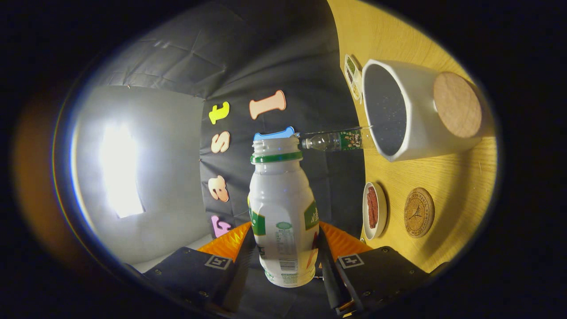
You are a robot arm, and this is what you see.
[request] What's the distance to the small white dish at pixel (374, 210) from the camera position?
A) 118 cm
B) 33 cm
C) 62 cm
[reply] B
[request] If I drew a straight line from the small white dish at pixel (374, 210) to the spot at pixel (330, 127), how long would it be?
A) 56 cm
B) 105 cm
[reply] A
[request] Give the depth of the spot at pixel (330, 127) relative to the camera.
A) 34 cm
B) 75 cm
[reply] B
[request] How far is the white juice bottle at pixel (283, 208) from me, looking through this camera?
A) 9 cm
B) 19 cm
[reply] A
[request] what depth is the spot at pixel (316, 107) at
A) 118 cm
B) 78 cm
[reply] B
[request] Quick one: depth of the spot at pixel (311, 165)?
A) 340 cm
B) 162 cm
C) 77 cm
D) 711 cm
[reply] C
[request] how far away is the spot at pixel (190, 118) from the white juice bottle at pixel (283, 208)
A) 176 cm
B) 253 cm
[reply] A
